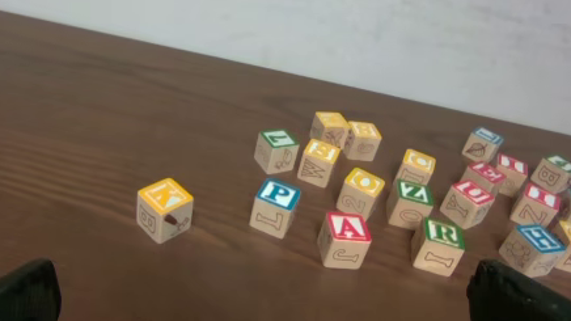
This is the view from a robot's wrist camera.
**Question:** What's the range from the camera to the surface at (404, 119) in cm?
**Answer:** ~56.3 centimetres

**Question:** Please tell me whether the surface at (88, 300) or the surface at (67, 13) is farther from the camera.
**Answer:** the surface at (67, 13)

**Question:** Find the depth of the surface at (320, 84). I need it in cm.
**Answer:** ~60.0 centimetres

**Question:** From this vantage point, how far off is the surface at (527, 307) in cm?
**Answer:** ~8.0 centimetres

